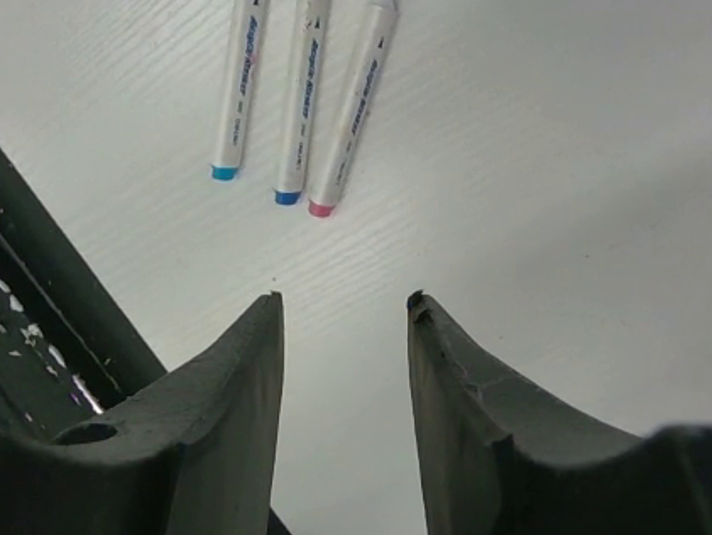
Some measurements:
So how far is the spot at pixel (26, 398) from the spot at pixel (599, 93)? Answer in inches.

12.8in

I'd like to know which is nearer the camera: the spot at pixel (112, 214) or the spot at pixel (599, 93).

The spot at pixel (599, 93)

I'd like the distance from the camera to the spot at pixel (127, 14). Answer in inches.

11.1in

How far does the spot at pixel (376, 16) lie from the point of view of this shot? Answer in inches.

10.1in

